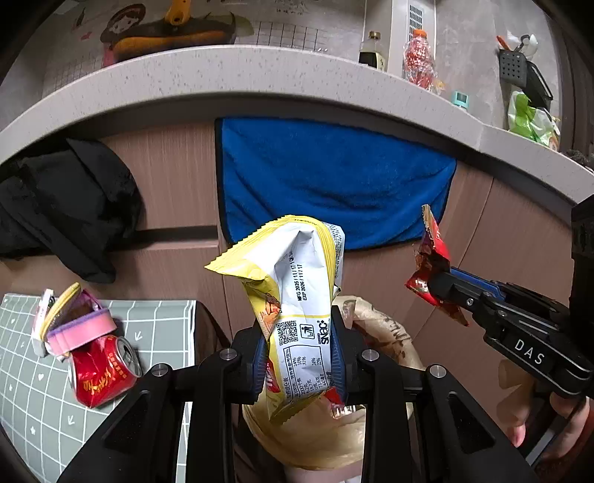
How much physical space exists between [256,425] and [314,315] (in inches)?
8.73

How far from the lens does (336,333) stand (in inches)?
3.69

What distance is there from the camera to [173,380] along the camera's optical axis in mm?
64

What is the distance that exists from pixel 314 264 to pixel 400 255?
33.6cm

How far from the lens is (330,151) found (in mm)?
245

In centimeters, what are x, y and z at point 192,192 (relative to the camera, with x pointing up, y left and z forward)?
(6.9, 12.4, 24.2)

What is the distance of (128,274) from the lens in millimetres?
274

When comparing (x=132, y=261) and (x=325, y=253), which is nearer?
(x=325, y=253)

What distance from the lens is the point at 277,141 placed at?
0.225 meters

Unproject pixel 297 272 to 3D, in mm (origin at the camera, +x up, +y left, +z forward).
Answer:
(-8, 0, 91)

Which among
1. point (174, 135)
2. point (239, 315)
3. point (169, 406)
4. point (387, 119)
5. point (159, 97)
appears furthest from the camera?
point (239, 315)

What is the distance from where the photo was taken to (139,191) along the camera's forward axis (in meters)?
0.220

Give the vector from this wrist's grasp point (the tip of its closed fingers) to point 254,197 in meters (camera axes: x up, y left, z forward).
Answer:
(0.096, 0.049, 0.122)

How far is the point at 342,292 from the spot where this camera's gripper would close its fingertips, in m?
0.277

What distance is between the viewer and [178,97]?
0.543 feet

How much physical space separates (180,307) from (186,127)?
245mm

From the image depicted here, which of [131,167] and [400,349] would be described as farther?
[400,349]

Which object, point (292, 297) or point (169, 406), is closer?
point (169, 406)

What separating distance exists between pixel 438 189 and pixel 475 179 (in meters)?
0.098

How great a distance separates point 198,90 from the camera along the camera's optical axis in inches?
6.45

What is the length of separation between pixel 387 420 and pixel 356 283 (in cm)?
35.3

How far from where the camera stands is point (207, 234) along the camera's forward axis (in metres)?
0.281

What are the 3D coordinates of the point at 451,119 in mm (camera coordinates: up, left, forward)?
(189, -220, 231)

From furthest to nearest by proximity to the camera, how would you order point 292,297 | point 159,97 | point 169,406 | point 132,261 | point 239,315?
point 239,315, point 132,261, point 159,97, point 292,297, point 169,406

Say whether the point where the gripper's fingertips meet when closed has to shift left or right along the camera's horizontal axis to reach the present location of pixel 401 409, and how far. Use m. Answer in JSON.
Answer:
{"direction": "right", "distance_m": 0.030}

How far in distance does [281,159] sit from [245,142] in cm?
4.4

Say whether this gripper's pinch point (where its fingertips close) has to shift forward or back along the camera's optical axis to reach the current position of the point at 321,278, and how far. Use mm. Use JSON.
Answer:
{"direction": "back", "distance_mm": 35}
